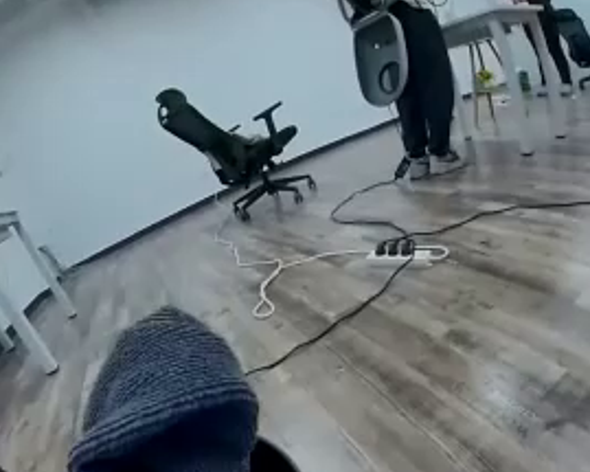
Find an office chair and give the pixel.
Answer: (x=235, y=143)
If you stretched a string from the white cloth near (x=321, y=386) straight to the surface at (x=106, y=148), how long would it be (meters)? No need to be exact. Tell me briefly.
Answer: I can't answer that: there isn't a white cloth in the photo.
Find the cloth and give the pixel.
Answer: (x=165, y=424)
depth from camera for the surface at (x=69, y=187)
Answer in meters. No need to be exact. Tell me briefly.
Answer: 3.1 metres, roughly.
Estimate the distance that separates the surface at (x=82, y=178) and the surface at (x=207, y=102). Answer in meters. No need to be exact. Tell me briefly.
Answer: About 1.6 metres, straight-line.
